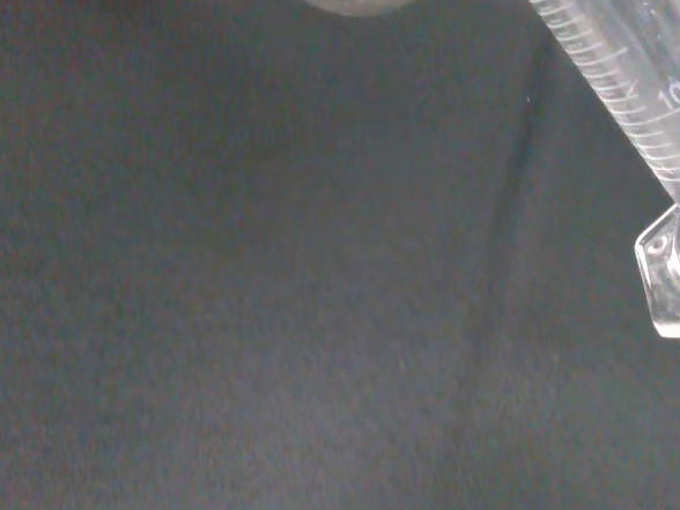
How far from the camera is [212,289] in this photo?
29.2cm

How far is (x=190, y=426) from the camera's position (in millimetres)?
298

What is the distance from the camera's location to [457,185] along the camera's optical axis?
308mm

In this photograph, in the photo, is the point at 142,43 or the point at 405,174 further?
the point at 405,174

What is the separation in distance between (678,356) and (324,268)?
0.591ft

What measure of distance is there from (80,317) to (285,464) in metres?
0.11

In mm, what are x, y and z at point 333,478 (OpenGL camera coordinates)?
(-3, -99, -314)

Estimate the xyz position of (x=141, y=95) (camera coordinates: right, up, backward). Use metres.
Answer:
(-0.077, 0.062, -0.276)

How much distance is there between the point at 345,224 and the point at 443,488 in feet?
0.43

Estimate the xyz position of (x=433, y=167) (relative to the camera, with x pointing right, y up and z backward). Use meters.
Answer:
(0.040, 0.038, -0.304)

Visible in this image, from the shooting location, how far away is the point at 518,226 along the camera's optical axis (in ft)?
1.04

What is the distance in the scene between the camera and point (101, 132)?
27.5 cm

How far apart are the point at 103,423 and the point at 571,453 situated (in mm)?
214

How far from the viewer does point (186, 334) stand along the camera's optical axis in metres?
0.29

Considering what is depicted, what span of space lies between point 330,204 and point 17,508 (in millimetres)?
177

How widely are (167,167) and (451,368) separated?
0.15 m

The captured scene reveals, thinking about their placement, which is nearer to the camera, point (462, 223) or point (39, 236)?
point (39, 236)

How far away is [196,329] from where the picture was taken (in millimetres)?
293

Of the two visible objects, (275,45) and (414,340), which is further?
(414,340)

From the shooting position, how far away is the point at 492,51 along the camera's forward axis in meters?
0.30

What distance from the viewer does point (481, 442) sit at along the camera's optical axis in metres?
0.33
